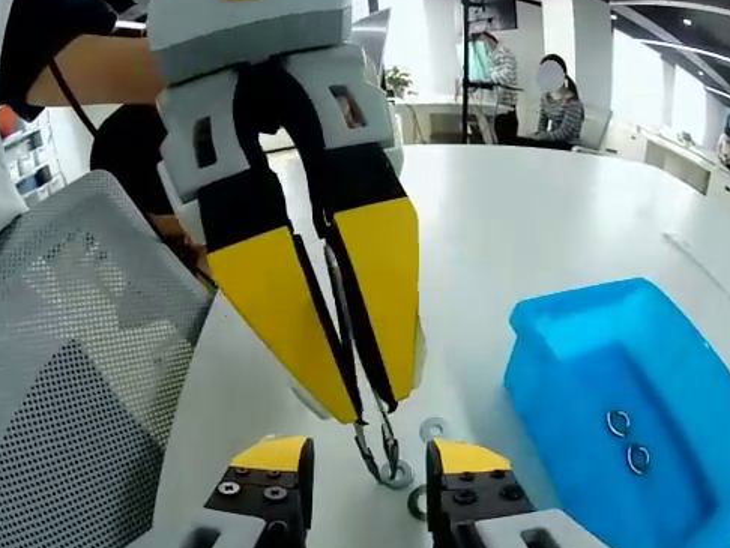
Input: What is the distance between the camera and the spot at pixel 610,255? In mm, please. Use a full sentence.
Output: The spot at pixel 610,255 has a depth from the camera of 264 mm.
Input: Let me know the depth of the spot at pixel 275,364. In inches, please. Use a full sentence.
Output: The spot at pixel 275,364 appears at a camera distance of 7.5 in.
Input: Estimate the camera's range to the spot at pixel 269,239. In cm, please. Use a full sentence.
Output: The distance from the camera to the spot at pixel 269,239 is 7.2 cm.
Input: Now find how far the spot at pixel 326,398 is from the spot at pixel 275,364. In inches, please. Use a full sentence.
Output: The distance of the spot at pixel 275,364 from the spot at pixel 326,398 is about 5.5 in.
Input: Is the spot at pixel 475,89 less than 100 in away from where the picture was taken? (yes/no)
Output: Yes
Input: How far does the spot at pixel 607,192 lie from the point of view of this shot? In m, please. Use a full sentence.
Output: Looking through the camera, the spot at pixel 607,192 is about 0.426 m away.
